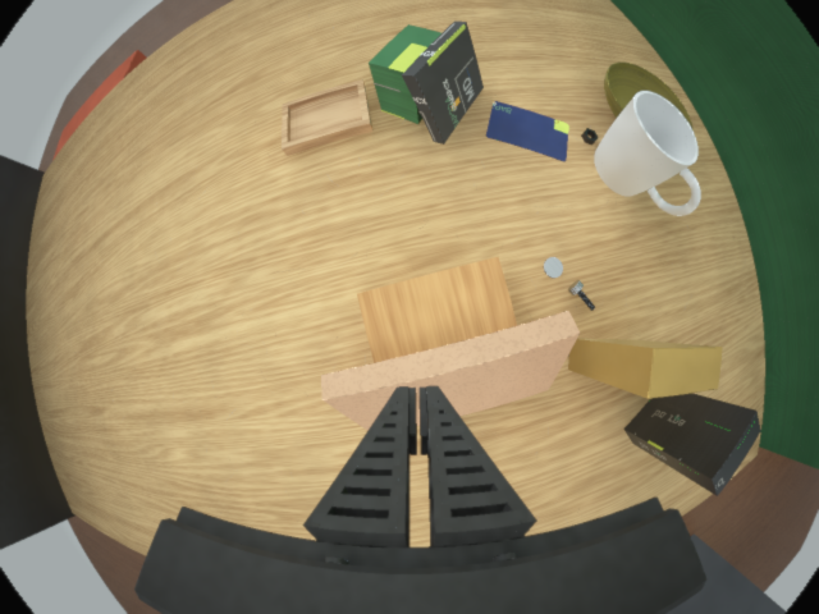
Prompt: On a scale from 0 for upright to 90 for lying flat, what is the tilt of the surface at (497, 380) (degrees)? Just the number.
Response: 34

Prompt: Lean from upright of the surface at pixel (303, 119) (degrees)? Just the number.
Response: 90

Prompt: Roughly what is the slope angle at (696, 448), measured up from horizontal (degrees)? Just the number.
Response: 90

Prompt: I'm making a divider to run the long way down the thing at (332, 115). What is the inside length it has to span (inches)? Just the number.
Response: 3.2

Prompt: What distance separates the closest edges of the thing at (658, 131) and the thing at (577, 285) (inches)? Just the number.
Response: 4.4

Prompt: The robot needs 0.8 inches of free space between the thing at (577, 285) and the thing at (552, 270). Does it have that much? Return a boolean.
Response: False

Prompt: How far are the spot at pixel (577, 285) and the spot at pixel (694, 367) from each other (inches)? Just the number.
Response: 5.0

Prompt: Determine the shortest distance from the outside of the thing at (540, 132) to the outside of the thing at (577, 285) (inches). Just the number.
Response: 4.8

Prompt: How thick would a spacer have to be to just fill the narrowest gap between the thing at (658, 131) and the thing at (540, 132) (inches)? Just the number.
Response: 1.3

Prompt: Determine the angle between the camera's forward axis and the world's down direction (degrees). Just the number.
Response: 5

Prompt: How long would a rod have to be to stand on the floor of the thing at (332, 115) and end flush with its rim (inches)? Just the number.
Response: 0.3

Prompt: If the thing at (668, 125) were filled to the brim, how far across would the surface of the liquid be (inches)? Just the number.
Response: 2.8

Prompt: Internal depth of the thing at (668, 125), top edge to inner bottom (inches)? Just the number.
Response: 3.5

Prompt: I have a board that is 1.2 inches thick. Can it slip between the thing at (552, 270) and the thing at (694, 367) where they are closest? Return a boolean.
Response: True

